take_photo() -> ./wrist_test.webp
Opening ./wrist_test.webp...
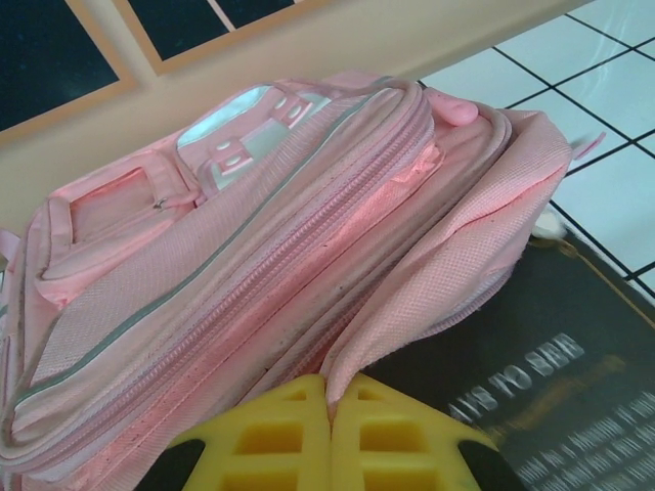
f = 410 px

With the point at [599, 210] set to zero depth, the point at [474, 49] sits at 6 in.
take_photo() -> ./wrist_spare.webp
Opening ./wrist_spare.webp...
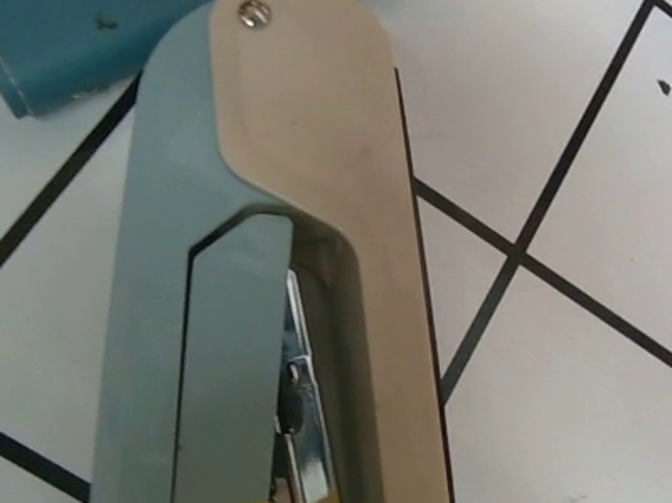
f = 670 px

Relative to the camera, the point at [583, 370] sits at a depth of 7 in.
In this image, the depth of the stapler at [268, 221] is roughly 5 in.
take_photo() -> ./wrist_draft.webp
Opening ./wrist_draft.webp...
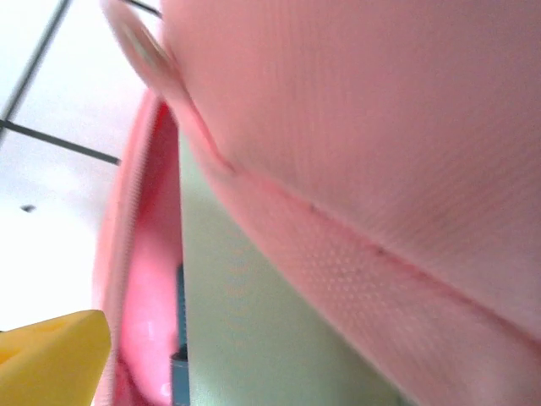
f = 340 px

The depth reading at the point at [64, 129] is 7 in.
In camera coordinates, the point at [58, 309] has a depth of 7 in.
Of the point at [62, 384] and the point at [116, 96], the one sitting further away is the point at [116, 96].
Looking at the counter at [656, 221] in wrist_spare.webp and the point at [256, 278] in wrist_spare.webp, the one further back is the counter at [656, 221] in wrist_spare.webp.
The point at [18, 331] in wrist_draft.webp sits 3 in from the camera.
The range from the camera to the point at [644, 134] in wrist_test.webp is 14 in.
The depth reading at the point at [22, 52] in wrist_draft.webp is 7 in.
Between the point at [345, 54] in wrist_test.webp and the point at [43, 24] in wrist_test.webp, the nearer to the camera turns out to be the point at [43, 24] in wrist_test.webp.
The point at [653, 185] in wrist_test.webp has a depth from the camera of 13 in.
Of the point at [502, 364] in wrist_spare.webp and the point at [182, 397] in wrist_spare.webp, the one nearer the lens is the point at [182, 397] in wrist_spare.webp.
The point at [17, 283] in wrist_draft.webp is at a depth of 7 in.
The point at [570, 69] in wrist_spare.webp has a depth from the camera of 7 in.
